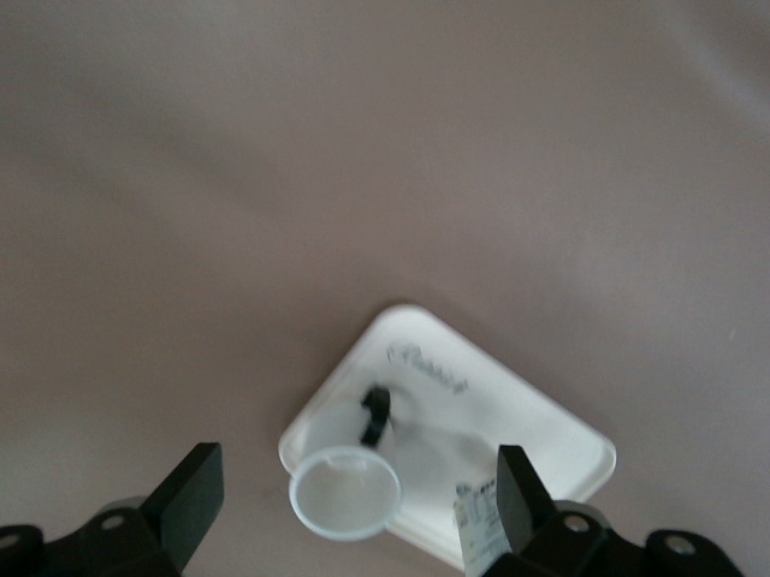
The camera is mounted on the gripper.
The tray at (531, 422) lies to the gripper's right.
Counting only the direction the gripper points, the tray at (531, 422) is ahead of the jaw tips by 302 millimetres.
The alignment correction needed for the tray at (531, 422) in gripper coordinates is 155 millimetres to the right and 96 millimetres down.
